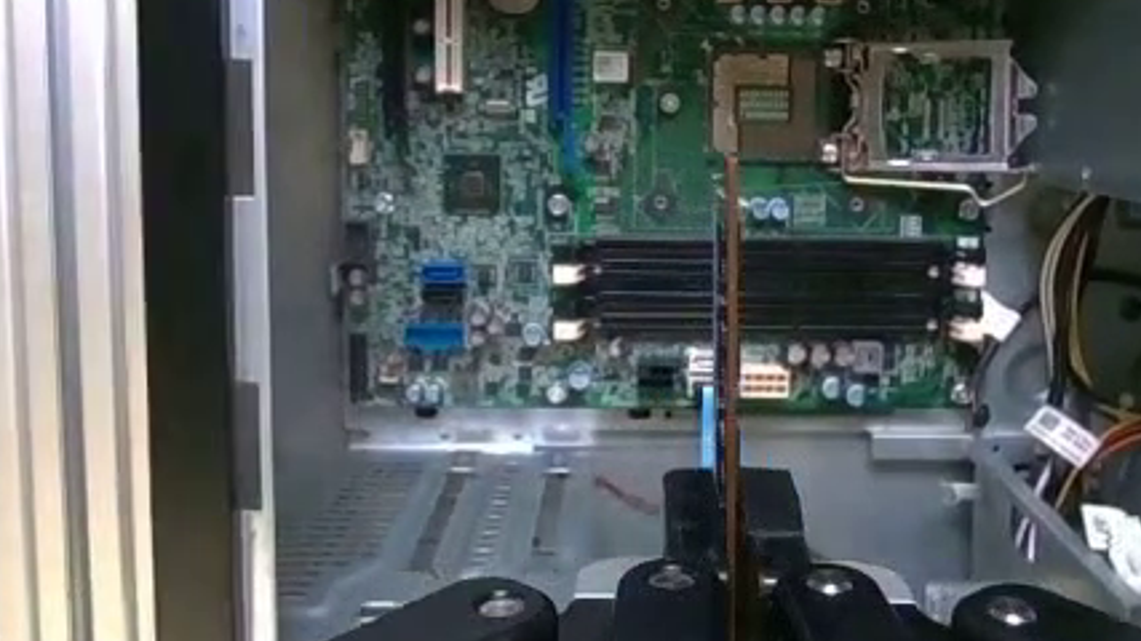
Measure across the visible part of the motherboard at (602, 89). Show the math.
Real span ≈ 24.3 cm
Edge pixels: (345, 86), (1008, 94)
Span in pixels = sqrt((1008 - 345)^2 + (94 - 86)^2) = 663 px
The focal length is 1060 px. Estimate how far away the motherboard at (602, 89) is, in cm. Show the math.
Distance from the camera = focal length * real span / span in pixels = 1060 * 24.3 / 663 = 38.9 cm
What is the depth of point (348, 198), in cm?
39.8
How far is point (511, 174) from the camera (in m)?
0.400
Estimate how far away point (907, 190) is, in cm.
40.2
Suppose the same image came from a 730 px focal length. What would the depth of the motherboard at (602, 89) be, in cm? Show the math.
Distance from the camera = focal length * real span / span in pixels = 730 * 24.3 / 663 = 26.8 cm
